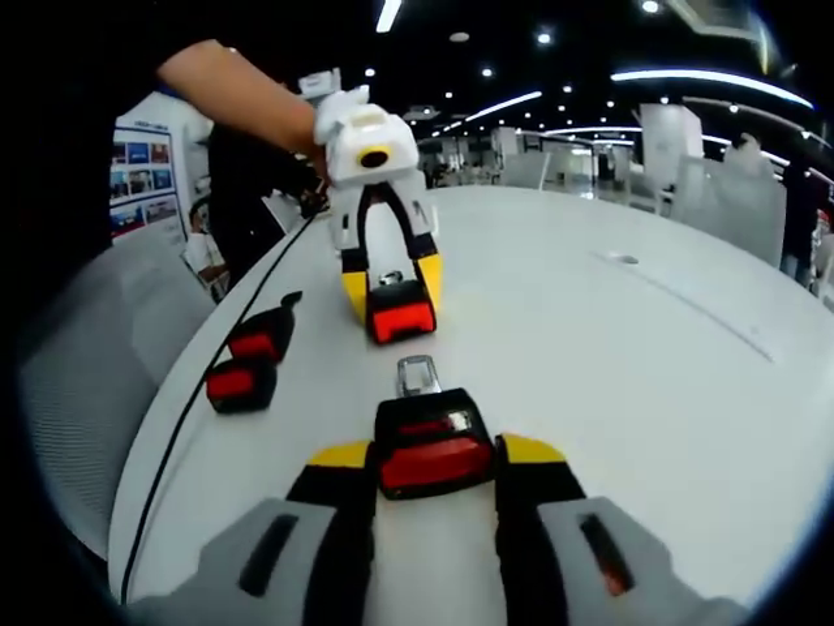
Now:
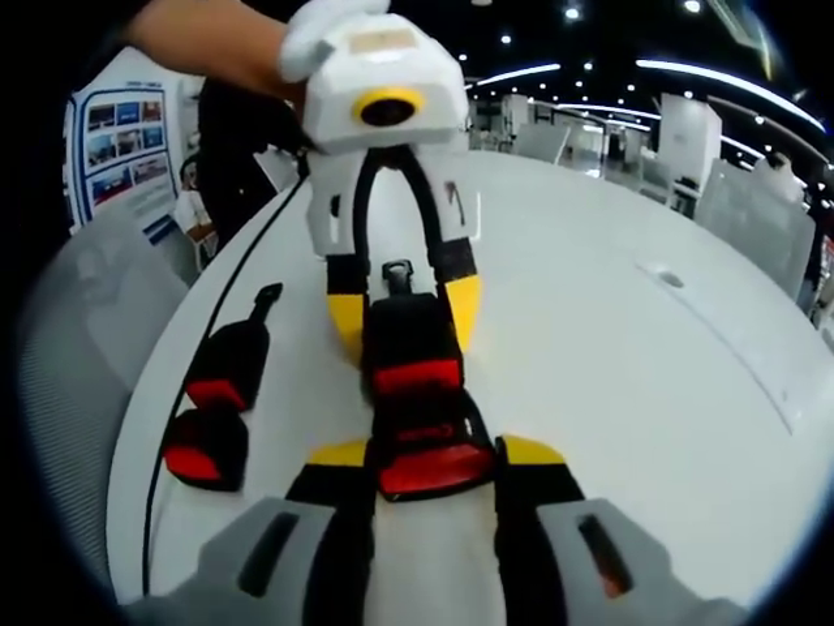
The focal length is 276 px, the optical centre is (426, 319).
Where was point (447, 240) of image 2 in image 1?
[416, 236]
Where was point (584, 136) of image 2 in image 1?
[574, 160]
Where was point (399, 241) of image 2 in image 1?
[389, 256]
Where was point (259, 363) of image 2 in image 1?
[288, 333]
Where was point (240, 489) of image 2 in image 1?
[266, 412]
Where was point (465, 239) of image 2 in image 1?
[428, 233]
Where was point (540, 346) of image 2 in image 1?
[501, 308]
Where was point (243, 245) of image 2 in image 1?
[265, 267]
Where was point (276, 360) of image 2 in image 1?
[301, 334]
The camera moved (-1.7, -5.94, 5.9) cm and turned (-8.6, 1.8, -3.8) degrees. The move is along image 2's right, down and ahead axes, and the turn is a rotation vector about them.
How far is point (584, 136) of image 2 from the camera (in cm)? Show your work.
Match in image 1: (574, 160)
Lens distortion: too large to triangulate
Depth ≈ 415.1 cm
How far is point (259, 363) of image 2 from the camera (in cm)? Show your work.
Match in image 1: (288, 333)
Lens distortion: too large to triangulate
Depth ≈ 16.1 cm
